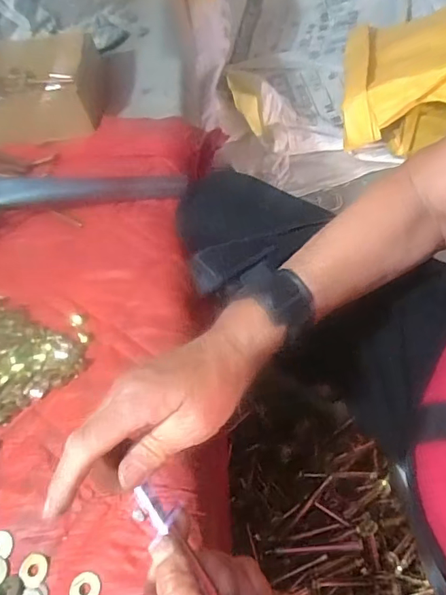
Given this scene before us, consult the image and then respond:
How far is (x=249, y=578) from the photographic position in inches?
11.41

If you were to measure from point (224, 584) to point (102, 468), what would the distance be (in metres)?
0.10

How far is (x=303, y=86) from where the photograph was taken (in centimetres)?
131.6

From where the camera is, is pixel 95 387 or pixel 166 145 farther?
pixel 166 145

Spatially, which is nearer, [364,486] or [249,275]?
[249,275]

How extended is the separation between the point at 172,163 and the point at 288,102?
73.6 cm

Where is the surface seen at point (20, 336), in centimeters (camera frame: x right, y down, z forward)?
(-19.4, 3.8, 48.1)

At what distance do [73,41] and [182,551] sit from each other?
0.70 m

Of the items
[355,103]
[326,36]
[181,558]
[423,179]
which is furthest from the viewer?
[326,36]

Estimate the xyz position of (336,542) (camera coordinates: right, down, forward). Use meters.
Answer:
(0.138, 0.296, 0.583)

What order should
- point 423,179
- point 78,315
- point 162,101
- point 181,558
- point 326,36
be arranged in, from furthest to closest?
point 326,36 → point 162,101 → point 78,315 → point 423,179 → point 181,558

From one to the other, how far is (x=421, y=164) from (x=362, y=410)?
0.52 m

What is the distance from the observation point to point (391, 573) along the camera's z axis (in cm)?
56.8

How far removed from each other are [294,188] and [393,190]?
32.30 inches

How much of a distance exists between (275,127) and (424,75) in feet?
1.17

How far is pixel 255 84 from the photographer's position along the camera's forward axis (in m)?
1.28

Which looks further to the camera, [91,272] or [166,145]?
[166,145]

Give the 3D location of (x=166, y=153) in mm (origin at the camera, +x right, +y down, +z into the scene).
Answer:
(-68, -178, 602)

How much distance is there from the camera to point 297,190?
3.768ft

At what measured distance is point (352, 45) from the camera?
1205mm

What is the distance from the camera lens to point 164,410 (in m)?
0.29

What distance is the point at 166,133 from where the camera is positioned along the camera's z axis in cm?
62.6

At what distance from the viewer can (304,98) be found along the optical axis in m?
1.29
